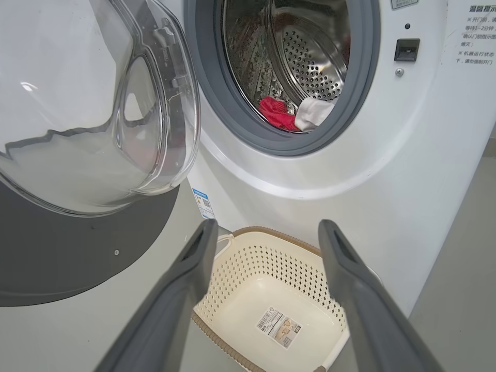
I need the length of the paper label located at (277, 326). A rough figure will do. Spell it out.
eight centimetres
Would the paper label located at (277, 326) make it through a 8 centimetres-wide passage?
yes
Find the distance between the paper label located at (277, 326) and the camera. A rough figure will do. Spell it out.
fifty-four centimetres
